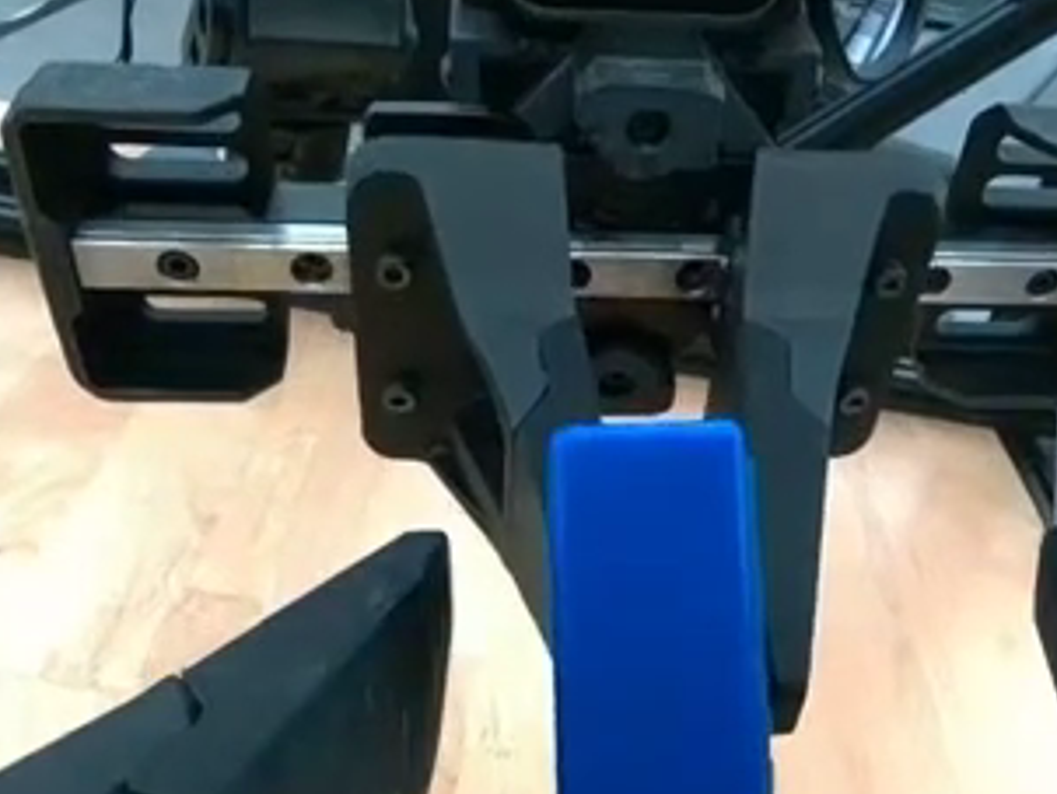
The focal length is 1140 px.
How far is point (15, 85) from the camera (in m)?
2.856
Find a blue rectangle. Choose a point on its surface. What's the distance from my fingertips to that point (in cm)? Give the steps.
Where the fingertips would meet: pixel (741, 566), depth ≈ 11.0 cm
Blue rectangle: pixel (652, 515), depth ≈ 9.4 cm
Forward = object depth − fingertip depth = 9.4 − 11.0 = -1.6 cm
Right of the fingertips ≈ -0.9 cm
Down from the fingertips ≈ -0.7 cm
Distance = √(forward² + right² + down²) = √((-1.6)² + (-0.9)² + (-0.7)²) = 2.0 cm
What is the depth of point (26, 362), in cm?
43.9
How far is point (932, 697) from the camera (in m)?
0.379
